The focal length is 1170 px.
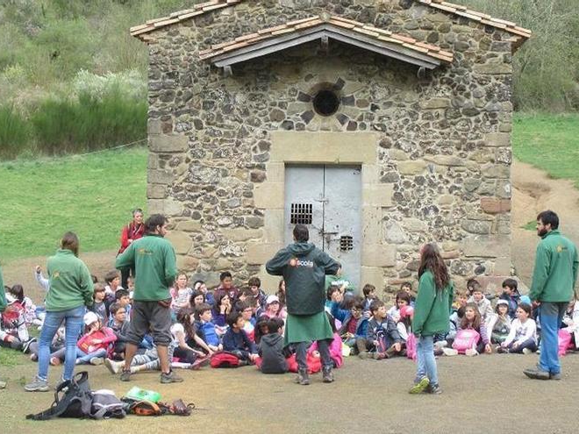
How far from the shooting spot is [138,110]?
3422 cm

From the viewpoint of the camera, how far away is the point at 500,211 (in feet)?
55.3

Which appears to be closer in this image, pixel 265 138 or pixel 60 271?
pixel 60 271

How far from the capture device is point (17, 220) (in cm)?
2596

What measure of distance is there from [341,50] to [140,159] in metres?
16.2

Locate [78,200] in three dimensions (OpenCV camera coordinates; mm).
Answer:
(-5054, -399, 27925)

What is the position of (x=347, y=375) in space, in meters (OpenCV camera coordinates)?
(0.62, 1.68, 12.41)

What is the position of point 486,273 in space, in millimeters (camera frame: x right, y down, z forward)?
(2829, 819, 16880)

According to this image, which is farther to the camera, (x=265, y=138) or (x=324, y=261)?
(x=265, y=138)

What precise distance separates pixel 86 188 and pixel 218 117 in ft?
41.2

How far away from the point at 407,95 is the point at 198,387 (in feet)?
22.8

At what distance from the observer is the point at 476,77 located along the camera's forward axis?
16.9 m

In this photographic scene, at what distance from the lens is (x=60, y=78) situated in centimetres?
4556

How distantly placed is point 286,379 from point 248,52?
5877mm

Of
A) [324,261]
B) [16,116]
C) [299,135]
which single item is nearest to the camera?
[324,261]

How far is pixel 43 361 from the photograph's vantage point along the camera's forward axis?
1121 centimetres

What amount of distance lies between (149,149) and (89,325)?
451 centimetres

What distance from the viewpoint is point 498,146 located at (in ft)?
55.3

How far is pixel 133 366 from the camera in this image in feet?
40.8

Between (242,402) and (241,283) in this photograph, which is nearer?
(242,402)

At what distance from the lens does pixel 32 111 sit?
34.2 metres

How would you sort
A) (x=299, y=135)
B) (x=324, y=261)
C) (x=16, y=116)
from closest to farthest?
(x=324, y=261)
(x=299, y=135)
(x=16, y=116)

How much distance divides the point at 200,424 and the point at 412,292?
7606mm
